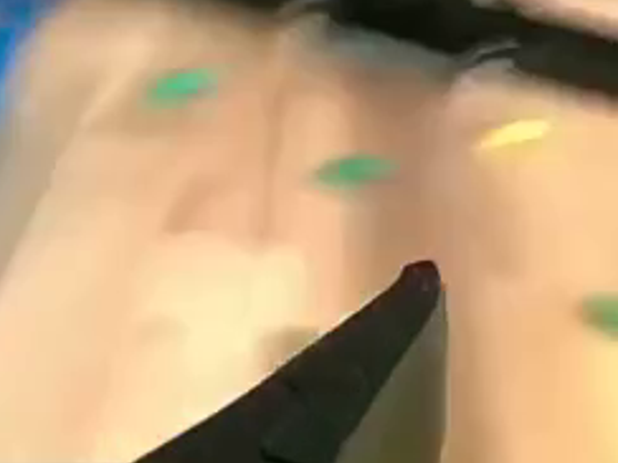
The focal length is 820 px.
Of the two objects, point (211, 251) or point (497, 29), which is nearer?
point (211, 251)

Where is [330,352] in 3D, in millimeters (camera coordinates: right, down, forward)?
(2, 11, 80)

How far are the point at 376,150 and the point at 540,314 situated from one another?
0.120 m

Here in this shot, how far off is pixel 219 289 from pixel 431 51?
0.226m

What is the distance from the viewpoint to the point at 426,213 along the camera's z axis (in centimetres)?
38.4

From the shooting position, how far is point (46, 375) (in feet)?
0.951

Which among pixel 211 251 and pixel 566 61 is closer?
pixel 211 251

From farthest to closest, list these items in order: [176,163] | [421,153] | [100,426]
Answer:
[421,153], [176,163], [100,426]

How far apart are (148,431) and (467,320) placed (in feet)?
0.419

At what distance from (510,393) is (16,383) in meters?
0.166

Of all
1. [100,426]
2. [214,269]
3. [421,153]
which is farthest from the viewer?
[421,153]

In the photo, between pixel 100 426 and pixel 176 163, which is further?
pixel 176 163

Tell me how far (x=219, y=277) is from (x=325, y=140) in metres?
0.107

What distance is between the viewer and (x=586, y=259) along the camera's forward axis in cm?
37.9

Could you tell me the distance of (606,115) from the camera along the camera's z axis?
48.6cm

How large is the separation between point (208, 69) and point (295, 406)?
38.0cm

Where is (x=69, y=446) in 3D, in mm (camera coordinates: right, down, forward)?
(-67, 63, 273)

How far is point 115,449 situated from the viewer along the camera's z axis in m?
0.274

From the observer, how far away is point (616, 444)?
30.3 cm

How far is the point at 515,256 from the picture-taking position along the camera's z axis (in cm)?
37.2

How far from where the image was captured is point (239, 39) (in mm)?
461

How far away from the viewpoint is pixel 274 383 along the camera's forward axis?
0.074 meters

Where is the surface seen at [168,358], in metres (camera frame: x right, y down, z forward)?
(-0.045, 0.042, 0.302)
